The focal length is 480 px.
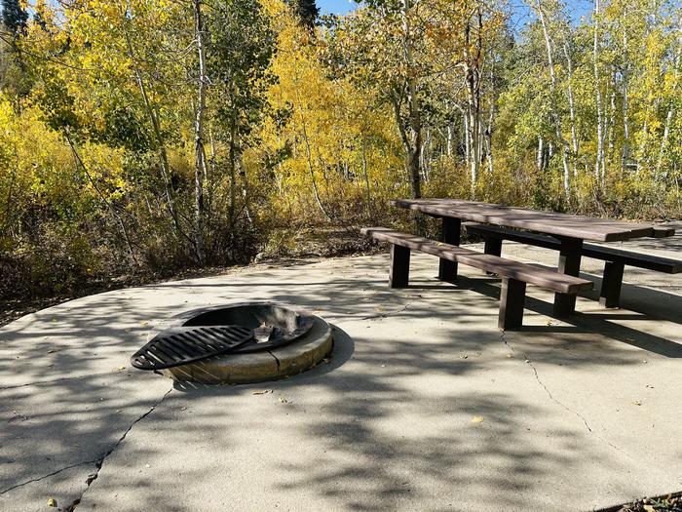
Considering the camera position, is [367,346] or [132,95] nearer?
[367,346]

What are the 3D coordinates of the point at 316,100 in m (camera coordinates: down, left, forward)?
(-4.05, 0.65, 12.57)

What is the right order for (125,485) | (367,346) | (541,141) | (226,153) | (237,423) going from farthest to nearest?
(541,141) > (226,153) > (367,346) > (237,423) > (125,485)

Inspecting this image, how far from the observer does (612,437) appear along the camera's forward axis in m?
2.53

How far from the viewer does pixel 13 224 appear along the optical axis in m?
7.29

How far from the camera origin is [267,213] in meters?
9.23

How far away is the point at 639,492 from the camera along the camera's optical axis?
2109mm

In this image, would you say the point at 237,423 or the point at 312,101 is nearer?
the point at 237,423

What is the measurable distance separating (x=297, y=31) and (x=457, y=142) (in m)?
20.0

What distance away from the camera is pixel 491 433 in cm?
257

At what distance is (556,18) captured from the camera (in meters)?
16.0

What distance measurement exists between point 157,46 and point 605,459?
869 centimetres

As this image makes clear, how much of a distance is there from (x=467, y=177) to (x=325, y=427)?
382 inches

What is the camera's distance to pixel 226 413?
9.07ft

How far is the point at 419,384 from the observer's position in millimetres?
3137

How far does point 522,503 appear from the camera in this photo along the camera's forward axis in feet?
6.68

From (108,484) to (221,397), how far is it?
86 cm

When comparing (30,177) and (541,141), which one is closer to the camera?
(30,177)

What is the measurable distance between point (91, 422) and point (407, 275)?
143 inches

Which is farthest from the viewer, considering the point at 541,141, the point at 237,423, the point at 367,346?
the point at 541,141

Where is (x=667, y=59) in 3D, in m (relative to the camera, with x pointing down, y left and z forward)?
(-5.89, -9.82, 14.44)

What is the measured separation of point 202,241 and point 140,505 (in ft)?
20.5

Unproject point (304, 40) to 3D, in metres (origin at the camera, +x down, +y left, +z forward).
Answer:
(-4.39, 0.75, 9.80)
